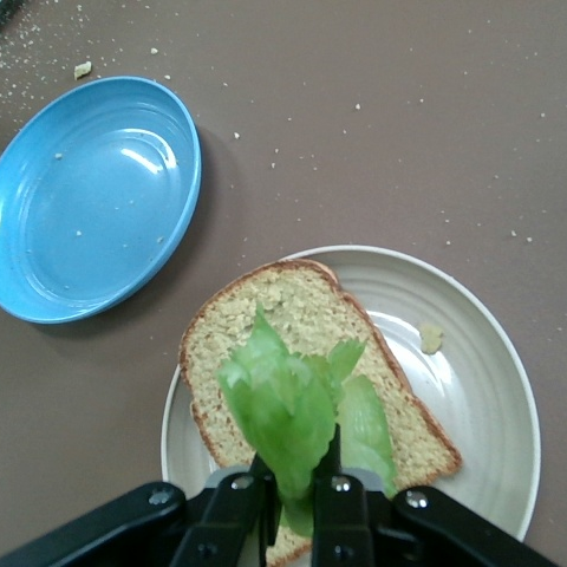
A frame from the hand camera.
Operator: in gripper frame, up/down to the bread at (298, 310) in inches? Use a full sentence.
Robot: Seen from the wrist camera, the bread at (298, 310) sits off the gripper axis vertically, at 1.4 inches up.
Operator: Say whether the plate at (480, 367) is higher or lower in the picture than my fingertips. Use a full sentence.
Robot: The plate at (480, 367) is higher in the picture.
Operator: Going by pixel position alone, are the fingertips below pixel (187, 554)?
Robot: No.
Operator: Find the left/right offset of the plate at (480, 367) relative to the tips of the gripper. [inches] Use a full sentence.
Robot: To be in line with the plate at (480, 367), the fingertips should slide 3.4 inches to the right.
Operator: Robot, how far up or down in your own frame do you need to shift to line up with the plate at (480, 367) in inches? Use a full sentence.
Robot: From the hand camera's perspective, the plate at (480, 367) is offset from the gripper centerline by 0.3 inches up.
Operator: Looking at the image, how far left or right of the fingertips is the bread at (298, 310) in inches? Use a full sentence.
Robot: The left/right displacement of the bread at (298, 310) relative to the tool tip is 0.3 inches to the left.
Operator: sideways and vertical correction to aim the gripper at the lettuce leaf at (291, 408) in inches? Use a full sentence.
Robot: To aim the arm at the lettuce leaf at (291, 408), jog it 0.0 inches to the left and 1.4 inches up.
